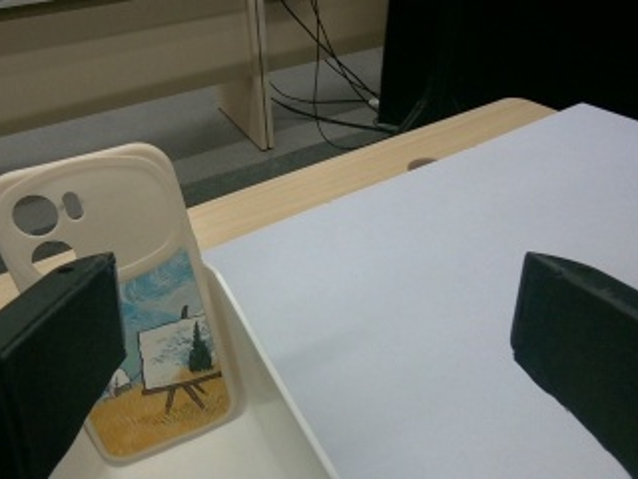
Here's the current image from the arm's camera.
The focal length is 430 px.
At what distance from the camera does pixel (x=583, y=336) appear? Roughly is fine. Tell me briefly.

Looks like 3 in.

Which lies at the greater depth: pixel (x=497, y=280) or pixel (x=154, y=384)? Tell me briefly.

Pixel (x=497, y=280) is further away.

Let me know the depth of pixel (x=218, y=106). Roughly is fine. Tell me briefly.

85 in, roughly.

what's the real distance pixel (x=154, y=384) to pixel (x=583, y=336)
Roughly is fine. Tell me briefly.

The distance is about 8 in.

